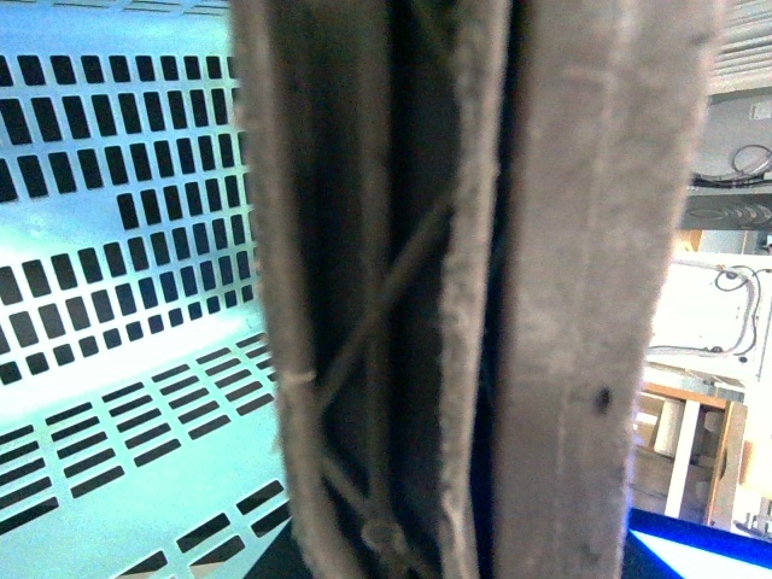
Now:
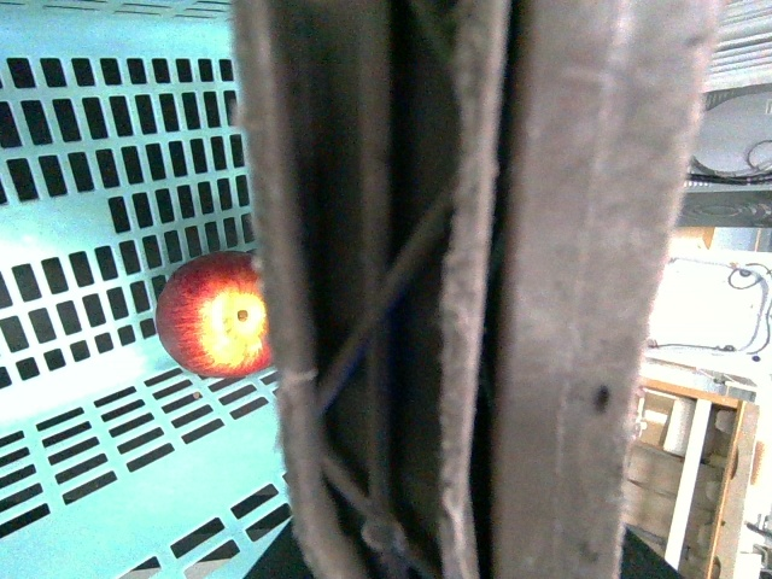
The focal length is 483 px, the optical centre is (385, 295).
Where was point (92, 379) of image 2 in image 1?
[81, 382]
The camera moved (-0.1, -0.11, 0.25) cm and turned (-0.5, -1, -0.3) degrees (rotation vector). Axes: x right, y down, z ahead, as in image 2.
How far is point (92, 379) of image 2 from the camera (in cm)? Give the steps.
Match in image 1: (81, 382)
Lens distortion: small
Corrected for the turn = (81, 382) rotated by (0.5, 1, 0.3) degrees = (93, 375)
Shift in y = 375 - 379 = -4 px, too small to triangulate
Depth by eye ~ 28.3 cm
